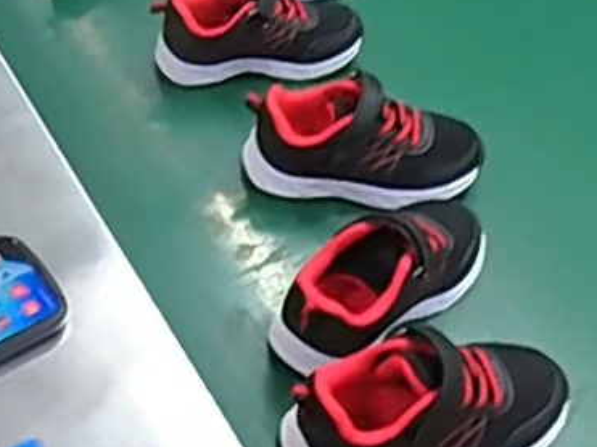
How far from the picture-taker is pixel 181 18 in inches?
27.81

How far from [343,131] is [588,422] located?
0.233 m

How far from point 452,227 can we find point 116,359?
230 millimetres

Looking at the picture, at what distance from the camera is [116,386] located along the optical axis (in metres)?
0.536

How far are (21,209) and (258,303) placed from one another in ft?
0.545

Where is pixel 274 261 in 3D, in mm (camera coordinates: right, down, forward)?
(-18, 26, 639)

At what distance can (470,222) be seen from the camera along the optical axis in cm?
63.6

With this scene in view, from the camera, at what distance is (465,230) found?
0.627 meters

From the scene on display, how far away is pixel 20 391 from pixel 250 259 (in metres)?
0.191

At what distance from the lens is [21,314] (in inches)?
21.28

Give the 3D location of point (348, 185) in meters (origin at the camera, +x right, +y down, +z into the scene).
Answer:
(0.032, -0.026, 0.659)

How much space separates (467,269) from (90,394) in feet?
0.829

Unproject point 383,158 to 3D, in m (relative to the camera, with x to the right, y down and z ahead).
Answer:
(0.055, -0.044, 0.656)

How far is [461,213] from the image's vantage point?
638mm

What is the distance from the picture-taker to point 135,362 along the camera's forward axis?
0.551 meters

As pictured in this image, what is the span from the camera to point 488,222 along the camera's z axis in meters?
0.679

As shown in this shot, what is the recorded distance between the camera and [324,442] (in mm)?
507

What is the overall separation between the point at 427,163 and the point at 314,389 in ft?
0.732
